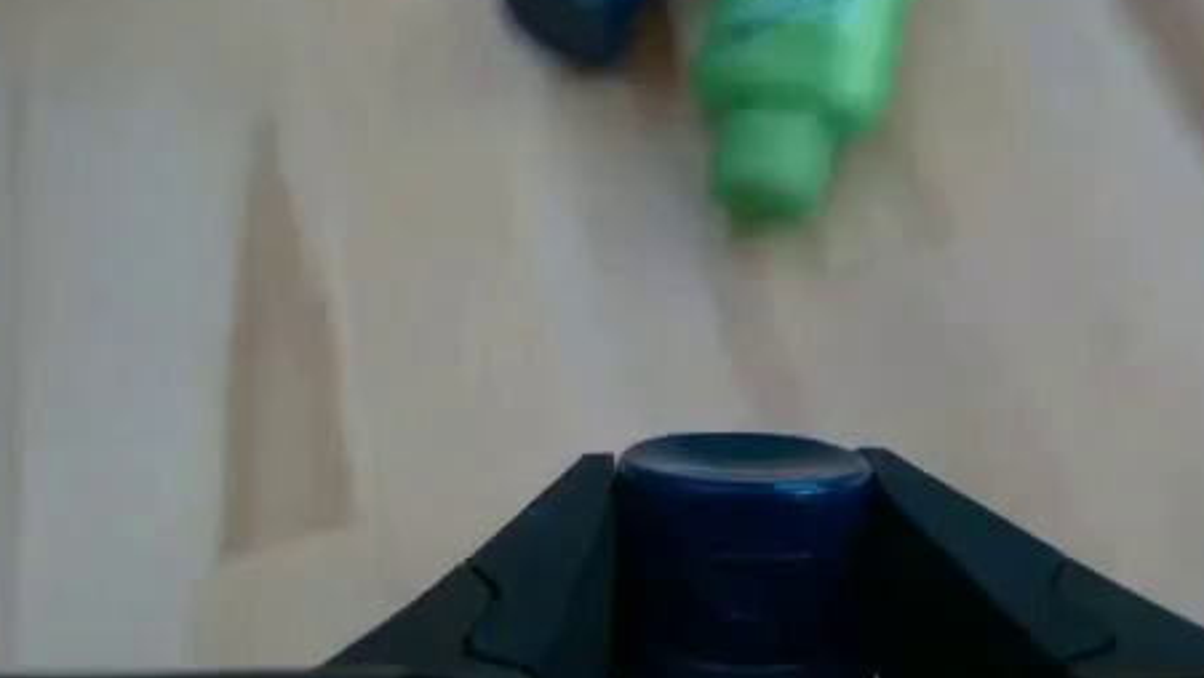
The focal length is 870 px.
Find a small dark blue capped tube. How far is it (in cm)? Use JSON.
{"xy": [743, 553], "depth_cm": 8.6}
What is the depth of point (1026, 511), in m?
0.150
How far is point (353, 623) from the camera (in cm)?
16.8
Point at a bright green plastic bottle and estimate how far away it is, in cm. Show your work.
Position in the image: (815, 14)
Opposite edges: (710, 12), (898, 51)
Size in pixels = √((898 - 710)² + (51 - 12)²) = 192 px
Physical size ≈ 3.7 cm
Distance = focal length · physical size / size in pixels = 870 · 3.7 / 192 = 16.8 cm
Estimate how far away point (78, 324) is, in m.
0.205
